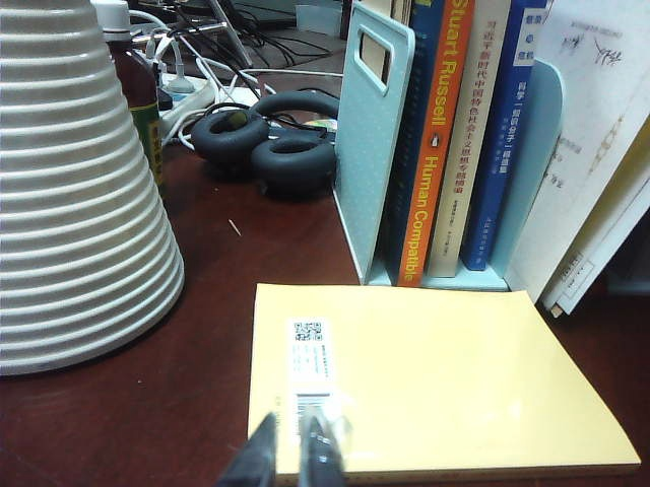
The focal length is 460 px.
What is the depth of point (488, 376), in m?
0.262
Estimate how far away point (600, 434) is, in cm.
23.5
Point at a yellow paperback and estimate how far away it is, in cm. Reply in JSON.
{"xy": [438, 381], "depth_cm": 25.5}
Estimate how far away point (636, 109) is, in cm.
26.0
